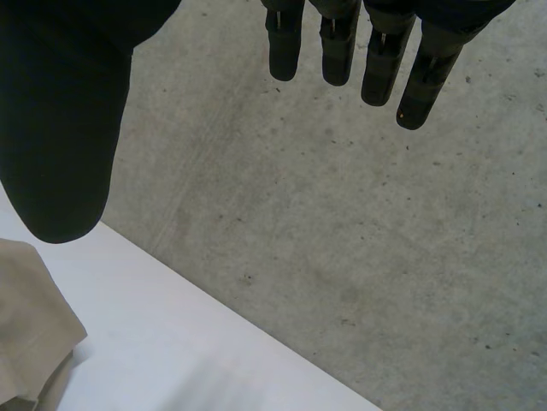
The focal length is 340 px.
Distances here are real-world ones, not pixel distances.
distance from the spot at pixel (97, 342) to the spot at pixel (379, 258)? 47.4 centimeters
Which one is deeper in the image, the spot at pixel (15, 233) or the spot at pixel (337, 376)? The spot at pixel (337, 376)
What's nearer the camera in this picture, the spot at pixel (97, 342) or the spot at pixel (379, 258)? The spot at pixel (97, 342)
What distance is the spot at pixel (465, 115) from the camera at? 58.5 centimeters
Need depth of the spot at pixel (466, 383) from the camera. 60.4 centimeters
distance camera the spot at pixel (166, 258) 71.4 centimeters
